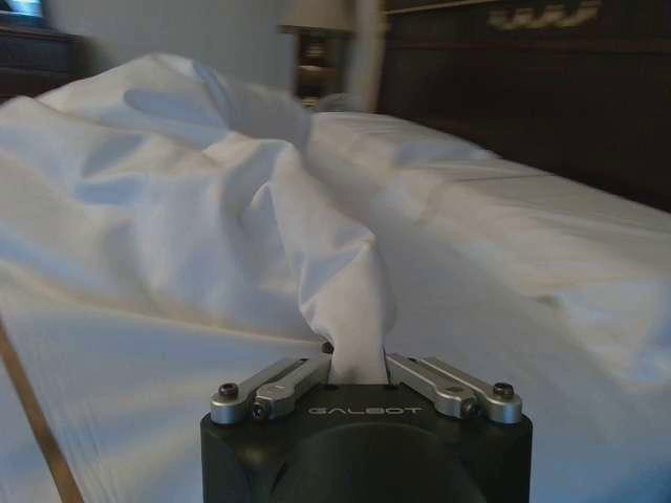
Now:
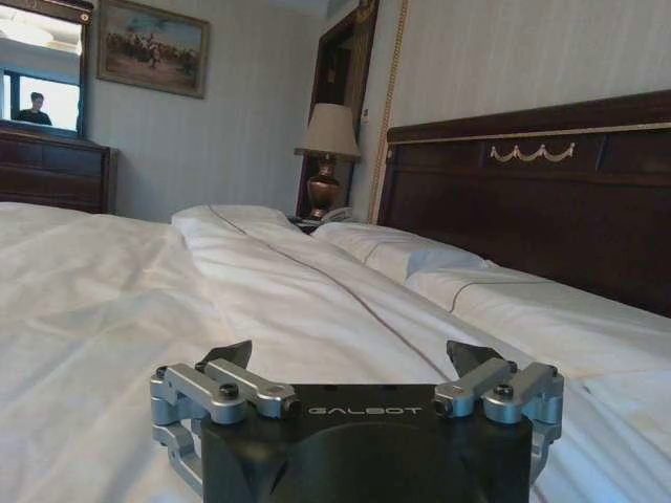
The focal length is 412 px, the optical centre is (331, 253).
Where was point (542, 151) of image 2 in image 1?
[555, 14]
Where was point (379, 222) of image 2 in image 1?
[375, 109]
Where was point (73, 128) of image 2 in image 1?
[36, 12]
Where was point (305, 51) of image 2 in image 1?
out of view
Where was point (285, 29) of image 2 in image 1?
out of view
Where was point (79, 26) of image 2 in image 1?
out of view
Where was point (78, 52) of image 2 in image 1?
out of view
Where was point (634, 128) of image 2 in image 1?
out of view
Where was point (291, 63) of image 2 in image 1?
out of view
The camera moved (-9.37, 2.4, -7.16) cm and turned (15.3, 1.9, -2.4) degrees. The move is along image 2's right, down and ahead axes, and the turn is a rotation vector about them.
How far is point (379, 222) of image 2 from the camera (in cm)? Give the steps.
Match in image 1: (375, 109)
Lens distortion: small
With the camera's turn undone = (375, 109) rotated by (-15.3, -1.9, 2.4) degrees = (363, 226)
Disparity in x = 363 − 379 = -16 px
Pixels from centre = 363 − 331 = 32 px
Depth = (focal length × move right − pixels from centre × move ahead) / disparity = (412 × (-9.37) − 32 × (-7.16)) / (-16) = (-3860.44 − (-229.12)) / (-16) = -3631.32 / (-16) = 227.0 cm
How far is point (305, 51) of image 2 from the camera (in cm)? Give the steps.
Match in image 1: out of view, so can't triangulate
Depth ≈ 368.2 cm
